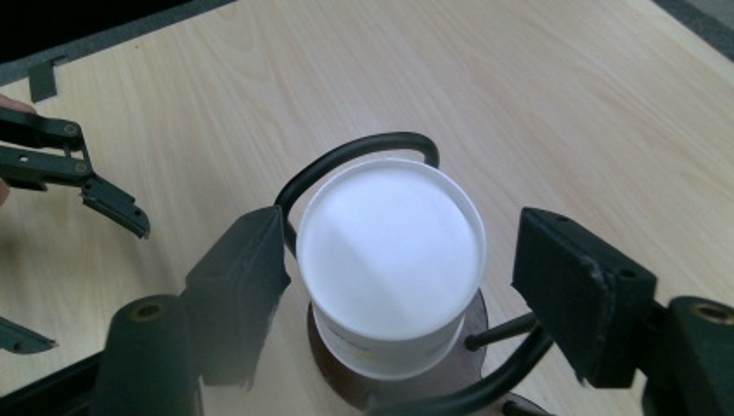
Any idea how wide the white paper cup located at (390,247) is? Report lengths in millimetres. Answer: 55 mm
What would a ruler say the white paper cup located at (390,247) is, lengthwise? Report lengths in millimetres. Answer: 79 mm
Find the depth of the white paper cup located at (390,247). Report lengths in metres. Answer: 0.114 m
